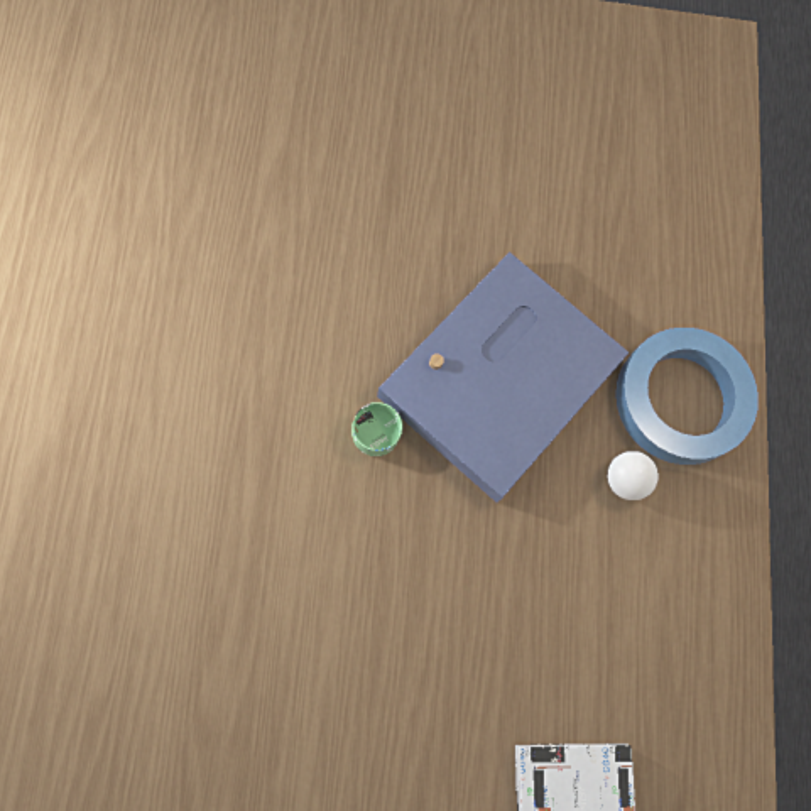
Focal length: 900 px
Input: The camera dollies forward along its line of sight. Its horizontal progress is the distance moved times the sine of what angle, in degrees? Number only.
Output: 16
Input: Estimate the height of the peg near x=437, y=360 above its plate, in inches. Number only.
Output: 0.3
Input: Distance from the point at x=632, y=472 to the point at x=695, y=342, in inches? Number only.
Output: 5.4
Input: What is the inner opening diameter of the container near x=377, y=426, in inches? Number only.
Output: 1.5
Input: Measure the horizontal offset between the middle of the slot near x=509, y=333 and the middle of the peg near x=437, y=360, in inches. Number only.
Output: 2.7
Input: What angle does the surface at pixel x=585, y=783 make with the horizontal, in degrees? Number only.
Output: 0
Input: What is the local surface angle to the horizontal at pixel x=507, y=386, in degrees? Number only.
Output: 0
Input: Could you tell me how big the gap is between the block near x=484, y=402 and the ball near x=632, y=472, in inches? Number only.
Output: 1.9
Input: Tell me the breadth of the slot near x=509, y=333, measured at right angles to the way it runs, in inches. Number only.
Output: 0.8
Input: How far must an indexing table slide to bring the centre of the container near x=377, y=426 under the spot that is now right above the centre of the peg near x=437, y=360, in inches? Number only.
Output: 2.8
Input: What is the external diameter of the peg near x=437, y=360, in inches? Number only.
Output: 0.4
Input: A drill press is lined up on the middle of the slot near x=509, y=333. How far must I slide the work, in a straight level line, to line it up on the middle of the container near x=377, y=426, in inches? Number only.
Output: 5.4
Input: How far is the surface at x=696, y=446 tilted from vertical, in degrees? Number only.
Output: 90
